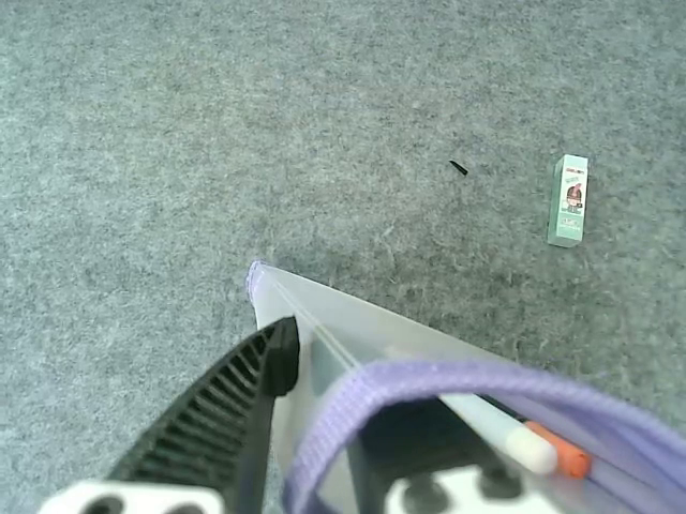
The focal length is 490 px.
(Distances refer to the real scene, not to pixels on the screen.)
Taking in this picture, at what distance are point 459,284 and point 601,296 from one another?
0.276 feet

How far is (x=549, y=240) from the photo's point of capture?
0.923ft

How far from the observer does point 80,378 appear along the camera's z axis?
0.263m

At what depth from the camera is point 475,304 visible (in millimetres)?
277

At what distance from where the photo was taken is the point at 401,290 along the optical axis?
27.5 cm

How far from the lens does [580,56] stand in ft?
0.941

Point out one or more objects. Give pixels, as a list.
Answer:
- pen (530, 450)

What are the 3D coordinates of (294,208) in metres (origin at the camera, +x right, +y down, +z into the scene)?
(-0.022, -0.024, 0.273)

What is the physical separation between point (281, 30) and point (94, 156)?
125 mm

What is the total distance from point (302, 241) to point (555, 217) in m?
0.145

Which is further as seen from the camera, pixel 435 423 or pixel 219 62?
pixel 219 62

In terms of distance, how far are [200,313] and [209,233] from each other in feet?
0.144

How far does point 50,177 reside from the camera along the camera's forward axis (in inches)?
10.49

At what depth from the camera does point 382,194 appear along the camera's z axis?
276 millimetres

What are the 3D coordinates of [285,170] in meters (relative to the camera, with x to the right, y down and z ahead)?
(-0.027, -0.046, 0.274)

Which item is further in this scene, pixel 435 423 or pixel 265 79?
pixel 265 79

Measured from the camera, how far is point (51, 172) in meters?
0.267
